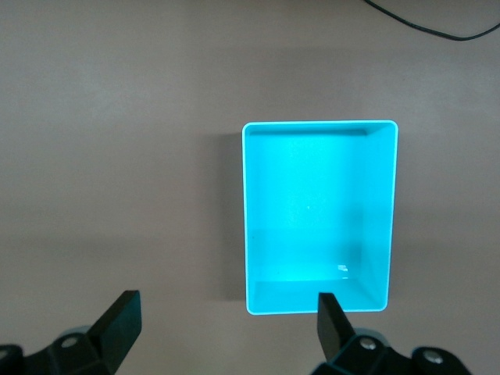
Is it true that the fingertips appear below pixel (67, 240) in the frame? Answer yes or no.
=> yes
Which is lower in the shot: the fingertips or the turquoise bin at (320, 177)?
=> the fingertips
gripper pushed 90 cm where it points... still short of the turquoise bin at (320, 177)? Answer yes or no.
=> no
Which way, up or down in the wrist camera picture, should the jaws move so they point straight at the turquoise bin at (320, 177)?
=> up
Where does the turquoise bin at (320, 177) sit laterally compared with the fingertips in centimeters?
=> 14.1 right
